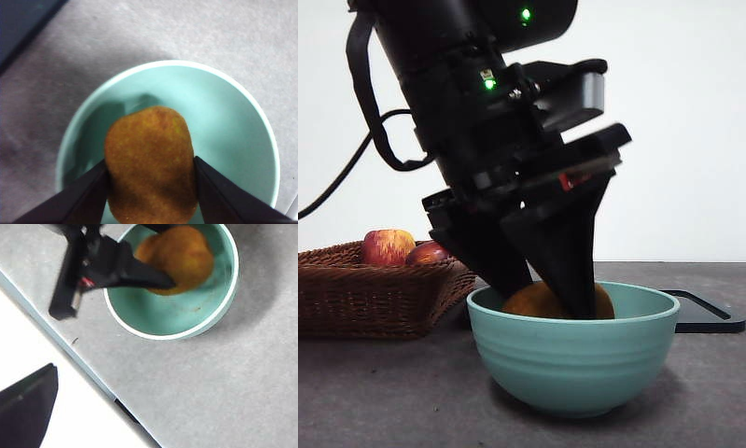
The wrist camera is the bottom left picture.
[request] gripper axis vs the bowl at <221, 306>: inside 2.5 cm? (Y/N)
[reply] N
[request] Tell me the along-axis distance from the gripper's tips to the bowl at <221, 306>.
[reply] about 6.3 in
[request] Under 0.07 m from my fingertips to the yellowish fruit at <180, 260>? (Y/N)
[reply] N
